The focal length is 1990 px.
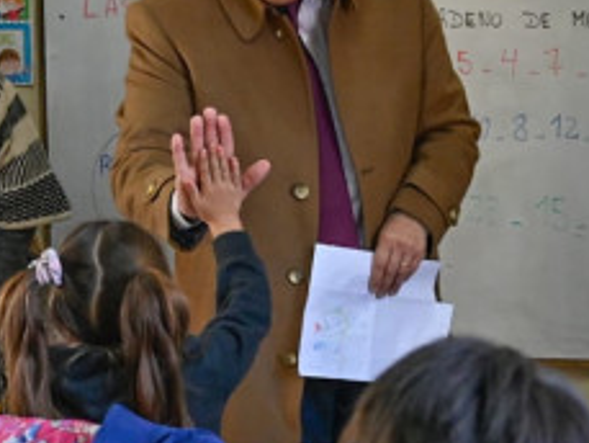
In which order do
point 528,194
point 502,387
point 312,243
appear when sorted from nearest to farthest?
1. point 502,387
2. point 312,243
3. point 528,194

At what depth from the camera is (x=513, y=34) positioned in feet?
15.7

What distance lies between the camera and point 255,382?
377cm

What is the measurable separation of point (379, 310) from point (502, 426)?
204cm

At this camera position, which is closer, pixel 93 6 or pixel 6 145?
pixel 6 145

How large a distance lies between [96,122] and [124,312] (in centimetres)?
228

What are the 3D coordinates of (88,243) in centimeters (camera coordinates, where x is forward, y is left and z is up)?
(278, 29, -3)

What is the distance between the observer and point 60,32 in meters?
4.96

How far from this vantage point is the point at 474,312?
485 centimetres

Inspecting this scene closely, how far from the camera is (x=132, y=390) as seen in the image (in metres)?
2.73

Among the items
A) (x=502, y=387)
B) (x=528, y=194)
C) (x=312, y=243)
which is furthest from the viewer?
(x=528, y=194)

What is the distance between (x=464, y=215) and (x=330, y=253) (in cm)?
123

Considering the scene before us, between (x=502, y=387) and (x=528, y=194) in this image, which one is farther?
(x=528, y=194)

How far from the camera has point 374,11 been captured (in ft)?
12.6

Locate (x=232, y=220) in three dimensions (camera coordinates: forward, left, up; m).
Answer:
(3.32, 0.10, 0.00)

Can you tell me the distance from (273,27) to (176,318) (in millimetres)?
1131

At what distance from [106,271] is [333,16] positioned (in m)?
1.19

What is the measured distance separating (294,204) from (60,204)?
68 centimetres

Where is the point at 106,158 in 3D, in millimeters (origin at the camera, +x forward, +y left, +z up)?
(4969, 465, 156)

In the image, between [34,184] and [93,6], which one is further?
[93,6]

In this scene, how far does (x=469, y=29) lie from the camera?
4789mm

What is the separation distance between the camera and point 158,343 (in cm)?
274

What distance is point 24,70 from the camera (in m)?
4.99
